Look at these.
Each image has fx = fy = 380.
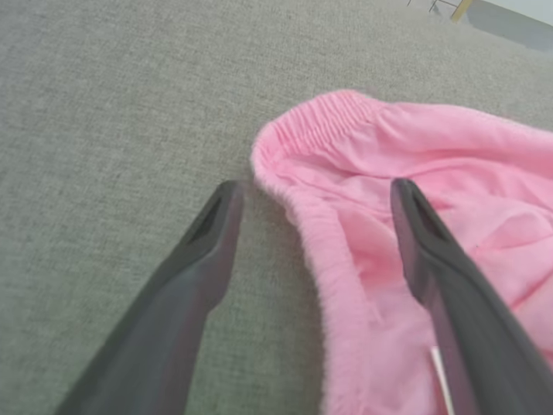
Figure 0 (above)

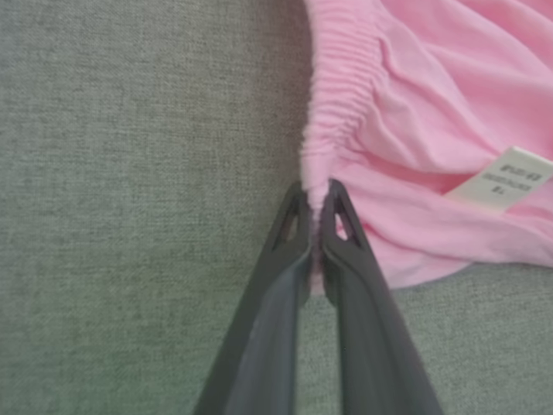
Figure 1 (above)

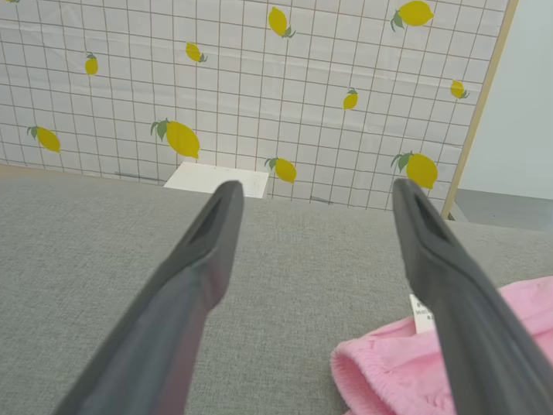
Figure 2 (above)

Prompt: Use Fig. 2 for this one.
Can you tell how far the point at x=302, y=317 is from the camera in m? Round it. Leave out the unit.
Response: 0.28

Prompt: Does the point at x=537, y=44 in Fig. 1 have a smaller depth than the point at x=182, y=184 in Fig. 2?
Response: yes

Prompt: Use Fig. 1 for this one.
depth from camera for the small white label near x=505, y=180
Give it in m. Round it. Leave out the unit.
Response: 0.11

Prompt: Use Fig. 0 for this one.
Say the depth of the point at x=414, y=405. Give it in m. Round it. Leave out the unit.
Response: 0.12

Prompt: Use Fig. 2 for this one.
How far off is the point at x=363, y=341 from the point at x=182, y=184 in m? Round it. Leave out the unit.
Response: 0.70

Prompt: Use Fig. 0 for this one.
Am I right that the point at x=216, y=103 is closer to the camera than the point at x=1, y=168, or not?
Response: no

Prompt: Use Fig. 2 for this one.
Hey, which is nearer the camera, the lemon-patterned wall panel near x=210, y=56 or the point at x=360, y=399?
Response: point at x=360, y=399

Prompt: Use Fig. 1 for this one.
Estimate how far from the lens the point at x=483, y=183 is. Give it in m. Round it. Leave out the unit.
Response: 0.11

